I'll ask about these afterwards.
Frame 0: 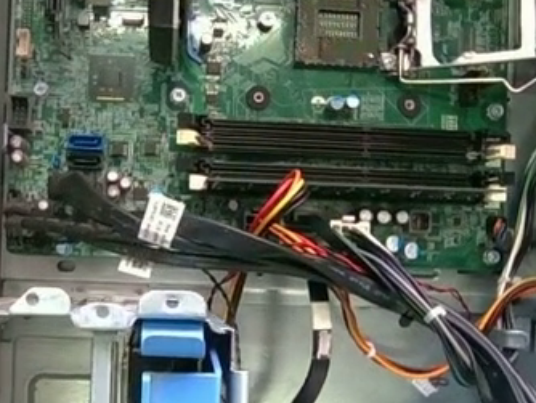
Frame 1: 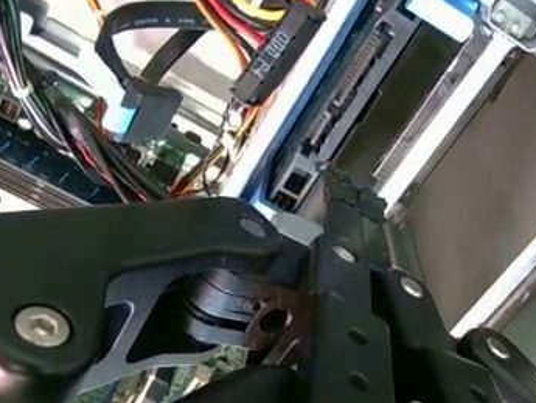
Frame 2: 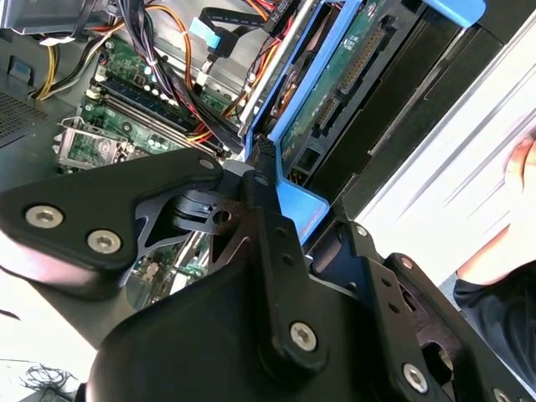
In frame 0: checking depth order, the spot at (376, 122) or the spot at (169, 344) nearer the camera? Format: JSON {"value": "spot at (169, 344)"}
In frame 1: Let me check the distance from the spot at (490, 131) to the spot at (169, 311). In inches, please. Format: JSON {"value_in": 8.5}
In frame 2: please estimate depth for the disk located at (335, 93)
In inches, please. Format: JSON {"value_in": 5.1}
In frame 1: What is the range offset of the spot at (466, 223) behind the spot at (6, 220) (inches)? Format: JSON {"value_in": 6.7}
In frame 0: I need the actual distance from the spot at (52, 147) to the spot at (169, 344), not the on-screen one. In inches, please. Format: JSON {"value_in": 6.7}
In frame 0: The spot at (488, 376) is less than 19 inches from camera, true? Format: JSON {"value": true}
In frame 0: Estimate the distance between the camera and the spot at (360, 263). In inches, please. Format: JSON {"value_in": 10.4}
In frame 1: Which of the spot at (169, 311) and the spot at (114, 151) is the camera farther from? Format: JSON {"value": "spot at (114, 151)"}
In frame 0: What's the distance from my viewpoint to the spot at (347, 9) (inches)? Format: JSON {"value_in": 13.0}
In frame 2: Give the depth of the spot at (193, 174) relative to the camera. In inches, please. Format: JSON {"value_in": 3.9}
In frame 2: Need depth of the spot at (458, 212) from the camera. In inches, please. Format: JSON {"value_in": 17.2}
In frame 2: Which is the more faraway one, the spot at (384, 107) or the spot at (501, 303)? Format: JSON {"value": "spot at (501, 303)"}
